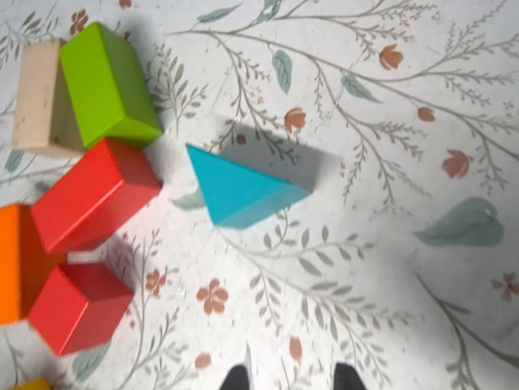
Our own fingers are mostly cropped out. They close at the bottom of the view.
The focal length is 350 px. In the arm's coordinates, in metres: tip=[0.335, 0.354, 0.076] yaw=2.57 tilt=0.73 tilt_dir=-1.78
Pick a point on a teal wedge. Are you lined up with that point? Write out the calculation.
Teal wedge: at (238, 188)
Going straight down, the gripper lands at: (342, 340)
Offset right in the image ≈ -0.036 m
Offset up in the image ≈ 0.060 m
Image right, in the arm's axes = (cos(yaw), sin(yaw)) = (cos(2.57), sin(2.57)) = (-0.841, 0.541)
Image up, in the arm's axes = (-sin(yaw), cos(yaw)) = (-0.541, -0.841)
Move = offset right * image right + offset up * image up = -0.036 * (-0.841, 0.541) + 0.060 * (-0.541, -0.841) = (-0.002, -0.070) m
Target = tip + move = (0.335, 0.354) + (-0.002, -0.070) = (0.333, 0.284) m
Distance to move = sqrt((-0.002)^2 + (-0.070)^2) = 0.070 m
Lined up (within 0.02 m)? 0.070 >= 0.02, so no
